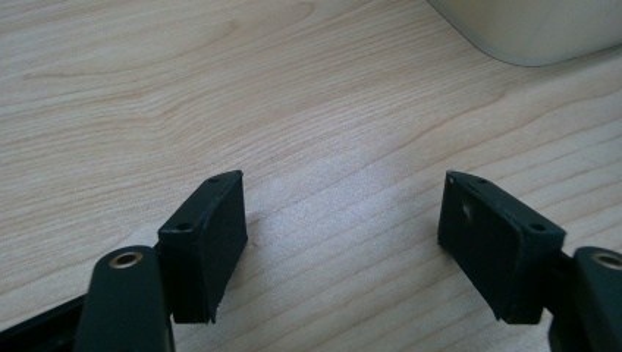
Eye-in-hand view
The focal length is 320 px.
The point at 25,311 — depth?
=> I'd say 9.4 centimeters.
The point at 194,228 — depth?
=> I'd say 6.3 centimeters.
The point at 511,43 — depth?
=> I'd say 13.9 centimeters.
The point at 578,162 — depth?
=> I'd say 12.0 centimeters.
